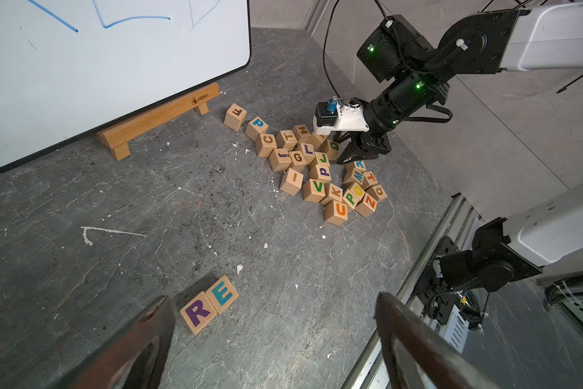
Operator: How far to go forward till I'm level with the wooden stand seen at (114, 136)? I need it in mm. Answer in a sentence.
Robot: Looking down the gripper's axis, the fingertips are behind the wooden stand seen at (114, 136) by 200 mm.
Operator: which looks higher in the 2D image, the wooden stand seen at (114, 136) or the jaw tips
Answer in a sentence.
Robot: In the 2D image, the wooden stand seen at (114, 136) appears higher than the jaw tips.
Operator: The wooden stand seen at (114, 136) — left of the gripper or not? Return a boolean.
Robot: True
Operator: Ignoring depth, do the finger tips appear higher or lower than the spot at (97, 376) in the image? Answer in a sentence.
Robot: The finger tips are higher in the image.
